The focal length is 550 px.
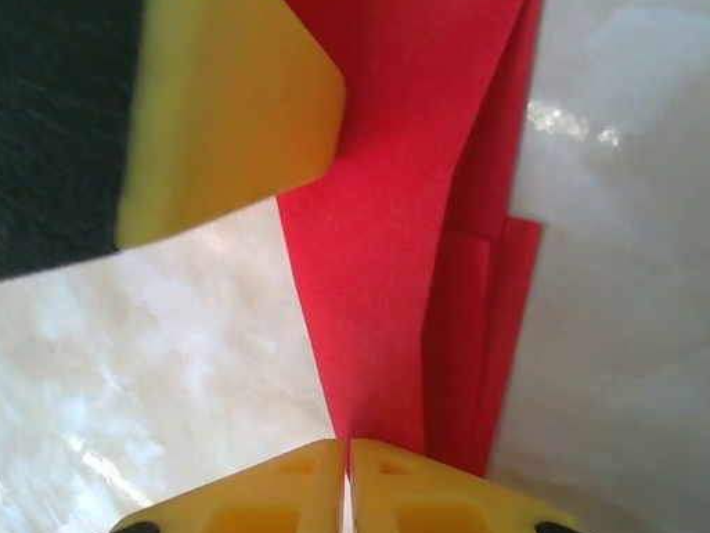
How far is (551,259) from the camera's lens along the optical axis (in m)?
0.07

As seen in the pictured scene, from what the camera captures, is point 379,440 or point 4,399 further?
point 4,399

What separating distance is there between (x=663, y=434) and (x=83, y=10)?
80 mm

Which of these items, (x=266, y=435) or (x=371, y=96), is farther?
(x=266, y=435)

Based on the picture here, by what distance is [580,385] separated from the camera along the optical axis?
0.08m

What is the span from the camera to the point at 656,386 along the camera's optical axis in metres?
0.07

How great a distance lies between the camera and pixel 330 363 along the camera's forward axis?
94 millimetres

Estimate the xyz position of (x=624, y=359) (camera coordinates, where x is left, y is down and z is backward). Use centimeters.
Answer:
(-3.6, 1.2, -7.2)

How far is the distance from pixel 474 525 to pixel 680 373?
1.28 inches

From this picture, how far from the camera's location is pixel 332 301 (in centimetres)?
9.0

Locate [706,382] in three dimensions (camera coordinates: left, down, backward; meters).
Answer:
(-0.044, 0.014, -0.068)

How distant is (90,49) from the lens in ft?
0.14

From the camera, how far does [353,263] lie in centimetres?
8.6

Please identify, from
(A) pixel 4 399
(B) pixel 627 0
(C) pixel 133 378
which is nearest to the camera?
(B) pixel 627 0

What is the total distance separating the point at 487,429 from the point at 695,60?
0.06m

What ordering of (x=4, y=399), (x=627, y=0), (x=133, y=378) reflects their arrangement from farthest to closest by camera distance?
(x=4, y=399) > (x=133, y=378) > (x=627, y=0)

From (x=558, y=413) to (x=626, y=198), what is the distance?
31 millimetres

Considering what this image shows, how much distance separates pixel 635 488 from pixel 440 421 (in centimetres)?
2.8

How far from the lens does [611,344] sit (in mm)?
73

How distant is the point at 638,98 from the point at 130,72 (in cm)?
5.7

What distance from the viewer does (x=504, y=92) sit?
7.1cm

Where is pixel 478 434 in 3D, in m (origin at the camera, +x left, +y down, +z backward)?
(-0.019, 0.025, -0.083)

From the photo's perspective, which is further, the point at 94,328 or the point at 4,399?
the point at 4,399
